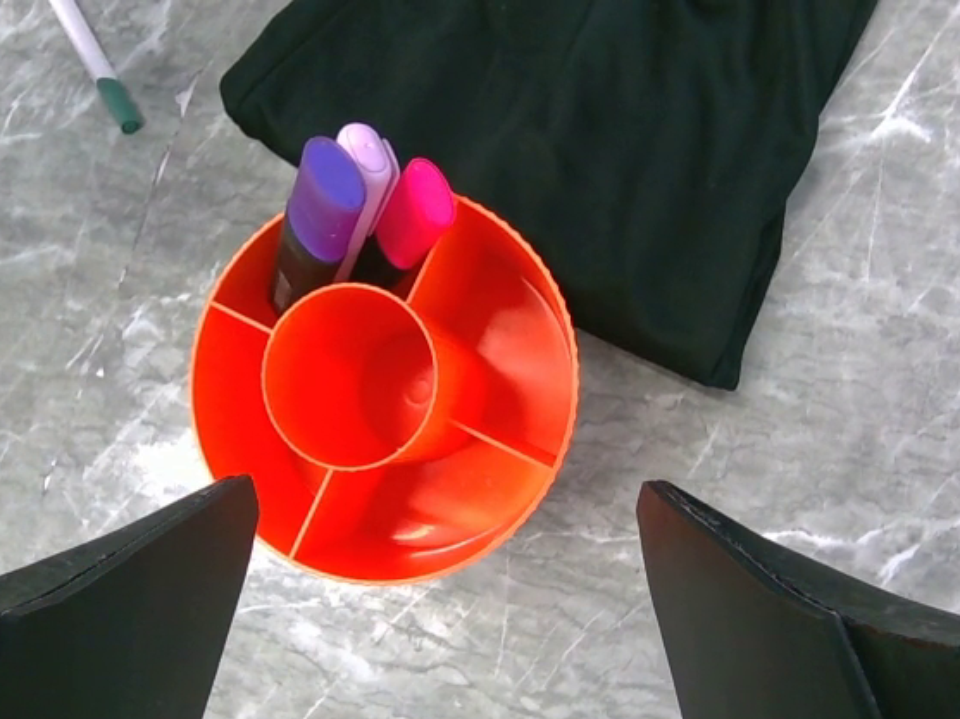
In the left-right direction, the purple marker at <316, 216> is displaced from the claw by four centimetres left.
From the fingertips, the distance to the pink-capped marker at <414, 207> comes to twelve centimetres.
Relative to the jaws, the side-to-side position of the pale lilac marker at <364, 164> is three centimetres left.
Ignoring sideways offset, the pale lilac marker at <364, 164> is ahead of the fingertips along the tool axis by eleven centimetres.
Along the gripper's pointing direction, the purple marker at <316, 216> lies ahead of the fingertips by ten centimetres.
